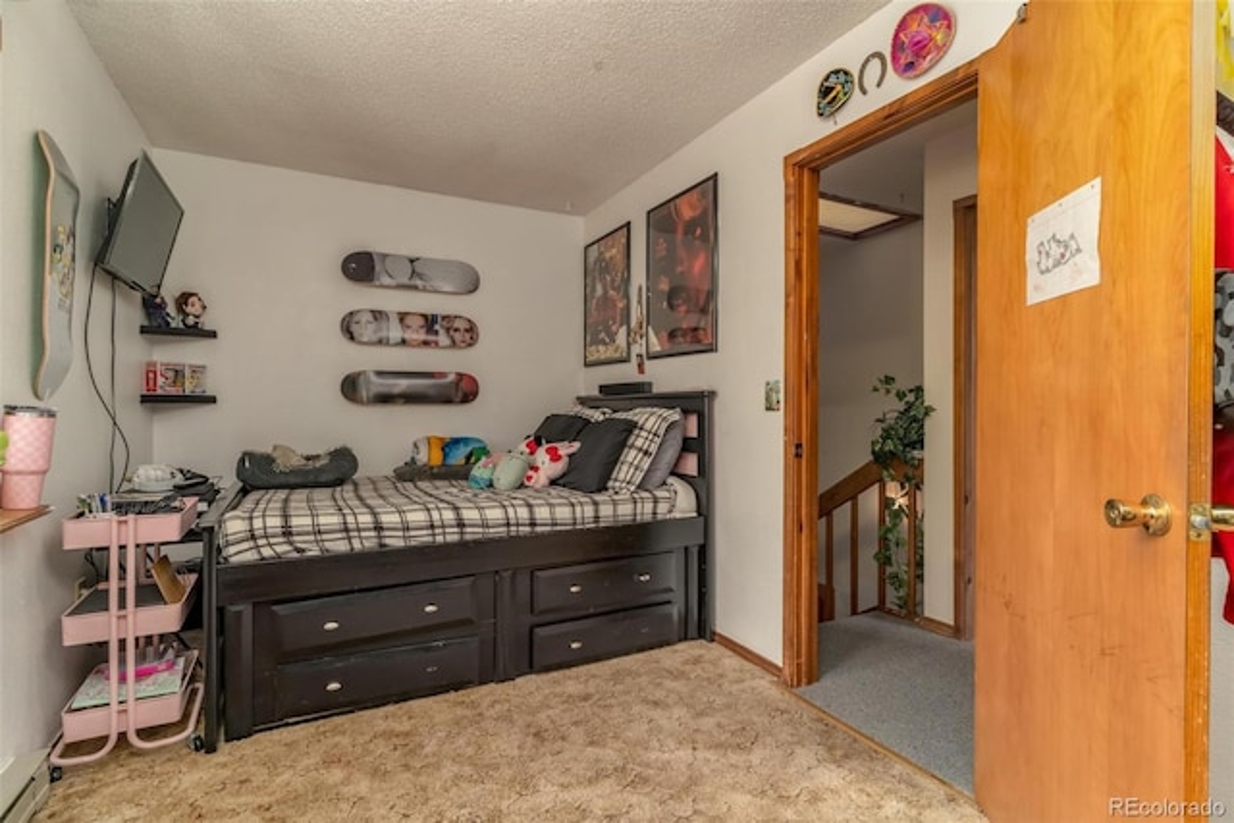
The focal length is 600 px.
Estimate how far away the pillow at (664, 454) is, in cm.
293.8
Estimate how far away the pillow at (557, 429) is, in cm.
344.3
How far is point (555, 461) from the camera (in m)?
3.006
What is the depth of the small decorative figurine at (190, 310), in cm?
323.0
